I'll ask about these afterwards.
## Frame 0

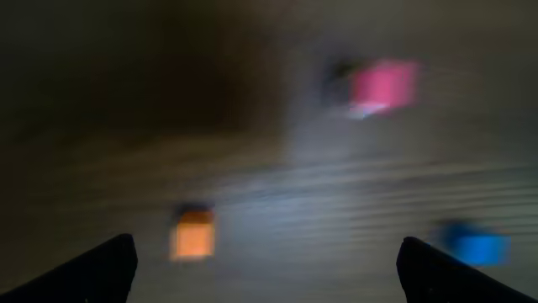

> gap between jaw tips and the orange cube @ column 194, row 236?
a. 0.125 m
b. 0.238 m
a. 0.125 m
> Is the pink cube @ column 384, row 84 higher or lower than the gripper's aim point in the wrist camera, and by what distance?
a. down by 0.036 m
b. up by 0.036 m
b. up by 0.036 m
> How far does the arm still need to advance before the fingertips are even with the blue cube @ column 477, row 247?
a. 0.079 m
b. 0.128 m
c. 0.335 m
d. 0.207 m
b. 0.128 m
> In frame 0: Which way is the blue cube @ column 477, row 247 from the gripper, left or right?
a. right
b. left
a. right
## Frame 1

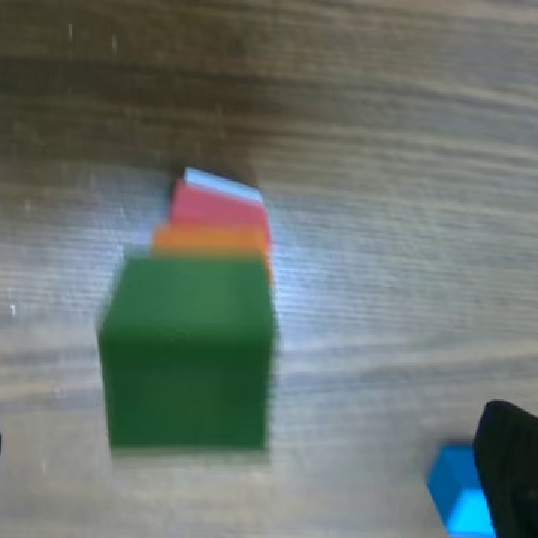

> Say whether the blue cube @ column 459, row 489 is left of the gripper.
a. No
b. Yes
a. No
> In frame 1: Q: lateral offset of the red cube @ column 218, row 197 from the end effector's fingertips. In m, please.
left by 0.006 m
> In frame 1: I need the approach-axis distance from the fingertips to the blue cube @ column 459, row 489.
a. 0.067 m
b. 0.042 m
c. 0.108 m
a. 0.067 m
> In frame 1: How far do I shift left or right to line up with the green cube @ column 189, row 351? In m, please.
left by 0.007 m
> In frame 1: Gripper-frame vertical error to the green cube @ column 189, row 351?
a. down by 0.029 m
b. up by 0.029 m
b. up by 0.029 m
